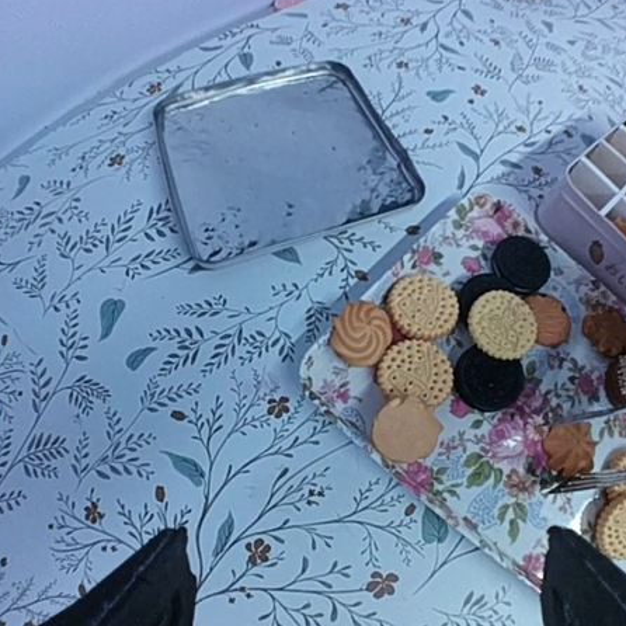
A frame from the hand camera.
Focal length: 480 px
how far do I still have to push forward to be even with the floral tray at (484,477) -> 15 centimetres
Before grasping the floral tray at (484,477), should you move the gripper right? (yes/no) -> yes
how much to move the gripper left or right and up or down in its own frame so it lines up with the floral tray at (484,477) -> right 7 centimetres, down 13 centimetres
